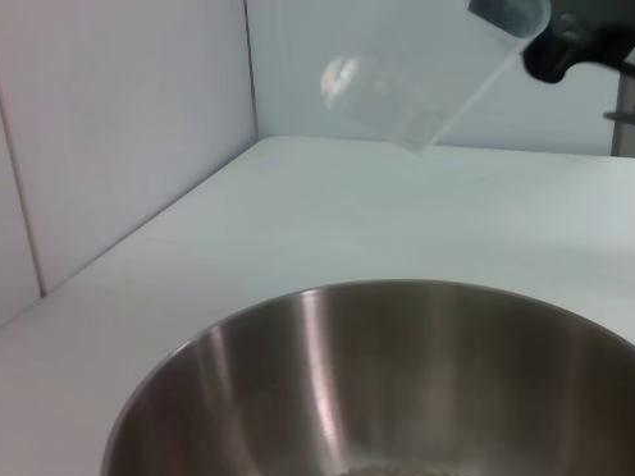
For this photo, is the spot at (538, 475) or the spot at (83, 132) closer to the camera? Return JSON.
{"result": "spot at (538, 475)"}
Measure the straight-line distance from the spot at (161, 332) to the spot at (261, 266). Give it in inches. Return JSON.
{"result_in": 4.3}
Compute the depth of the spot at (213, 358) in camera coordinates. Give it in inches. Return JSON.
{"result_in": 14.3}
